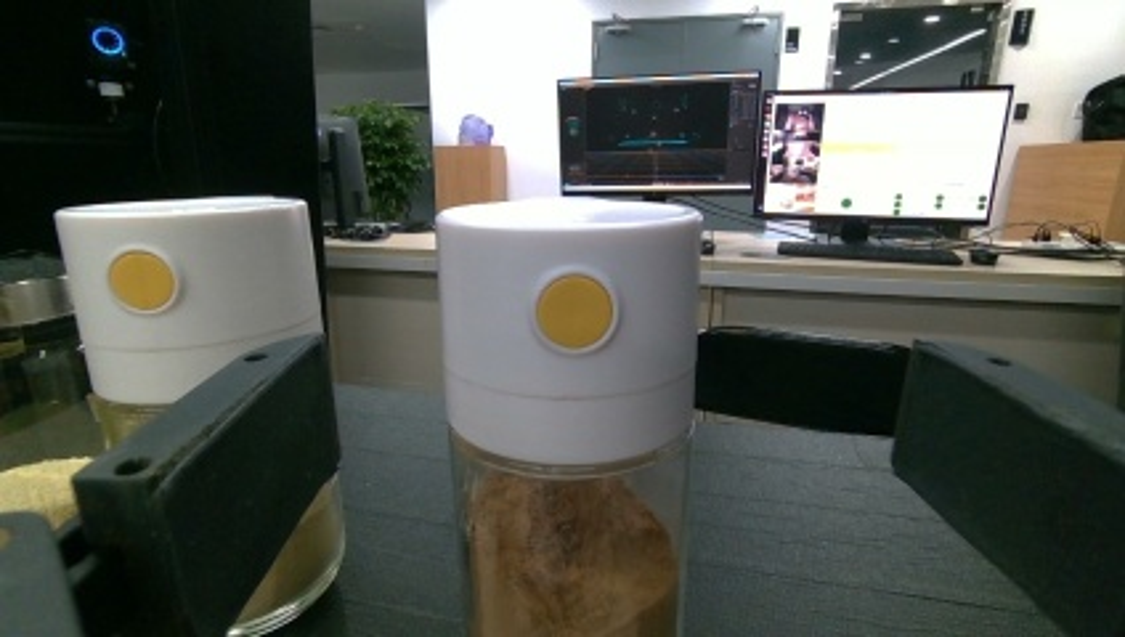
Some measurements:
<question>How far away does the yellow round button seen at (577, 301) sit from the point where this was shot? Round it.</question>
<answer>0.11 m.</answer>
